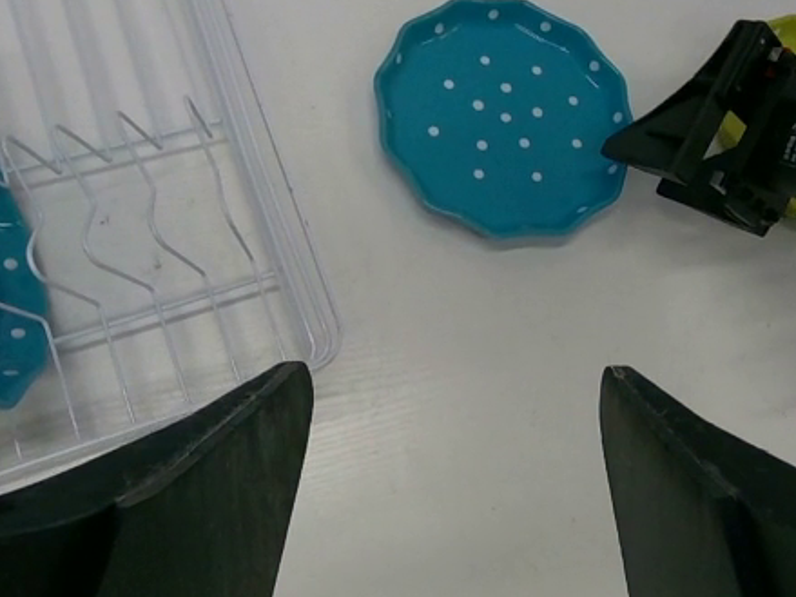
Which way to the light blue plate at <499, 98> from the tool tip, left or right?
right
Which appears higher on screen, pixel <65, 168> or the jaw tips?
pixel <65, 168>
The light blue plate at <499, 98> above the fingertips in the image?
yes
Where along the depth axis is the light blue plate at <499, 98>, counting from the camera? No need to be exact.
21 in
